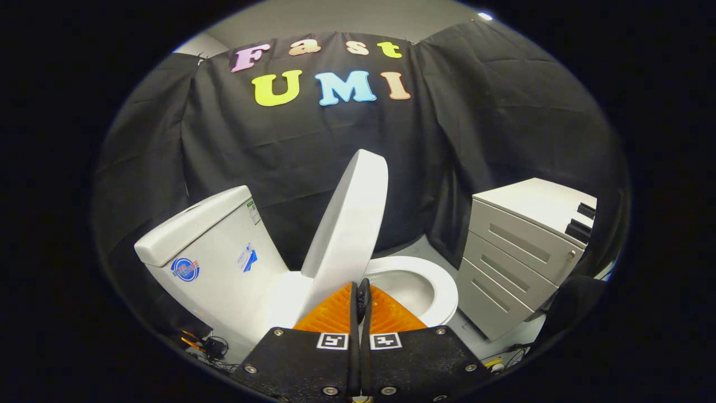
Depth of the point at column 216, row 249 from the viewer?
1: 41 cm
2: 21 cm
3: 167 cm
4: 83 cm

2

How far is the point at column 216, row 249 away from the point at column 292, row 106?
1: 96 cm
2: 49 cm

1

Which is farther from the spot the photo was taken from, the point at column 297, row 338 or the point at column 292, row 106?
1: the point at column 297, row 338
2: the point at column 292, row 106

2

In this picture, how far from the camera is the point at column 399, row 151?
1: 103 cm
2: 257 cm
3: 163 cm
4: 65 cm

1

